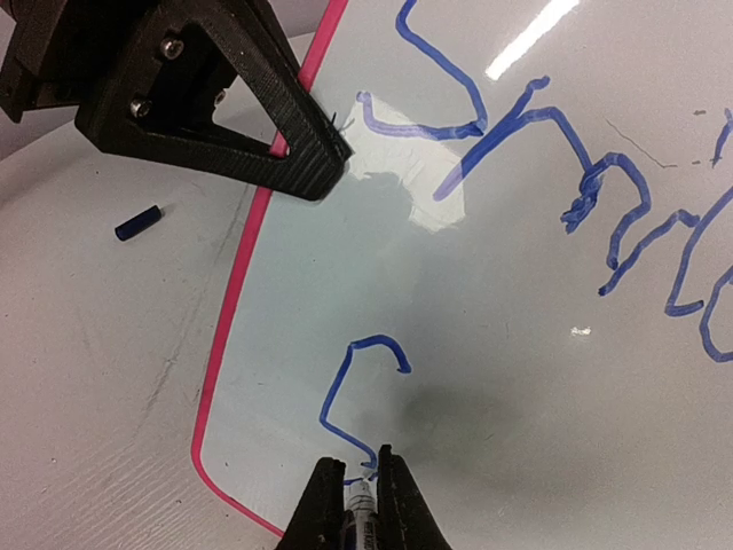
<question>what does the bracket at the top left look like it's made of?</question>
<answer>It looks like black plastic, probably 3D printed, with metal screws in it.</answer>
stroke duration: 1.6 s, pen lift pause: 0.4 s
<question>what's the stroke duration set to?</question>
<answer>1.6 s</answer>
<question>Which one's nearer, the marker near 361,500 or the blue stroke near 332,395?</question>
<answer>the marker</answer>
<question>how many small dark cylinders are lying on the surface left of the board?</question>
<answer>Just one</answer>
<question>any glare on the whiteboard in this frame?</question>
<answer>Yes, there are bright reflections on it, including a white streak near the top.</answer>
